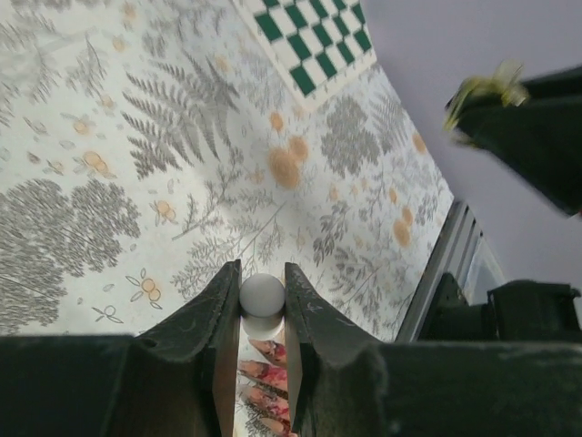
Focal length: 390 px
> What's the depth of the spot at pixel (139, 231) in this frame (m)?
0.272 metres
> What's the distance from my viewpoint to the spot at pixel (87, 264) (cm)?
24.0 centimetres
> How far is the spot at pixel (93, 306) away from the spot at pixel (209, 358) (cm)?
21.1 centimetres
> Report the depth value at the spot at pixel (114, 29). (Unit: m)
0.310 metres
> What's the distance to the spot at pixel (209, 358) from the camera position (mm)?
58 millimetres
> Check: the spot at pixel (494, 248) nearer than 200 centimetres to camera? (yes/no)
yes
